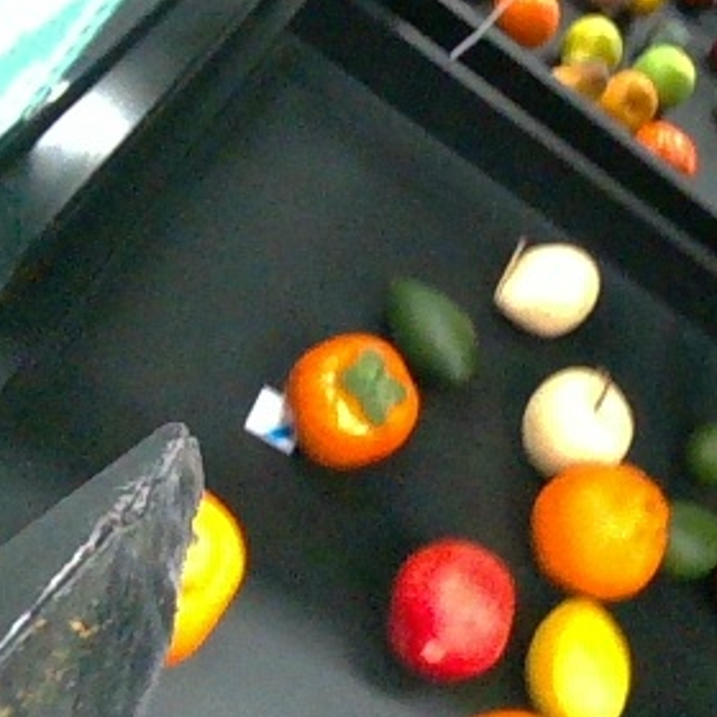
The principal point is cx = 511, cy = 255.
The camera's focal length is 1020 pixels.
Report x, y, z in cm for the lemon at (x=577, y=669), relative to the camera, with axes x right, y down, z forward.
[4.3, 26.6, 64.6]
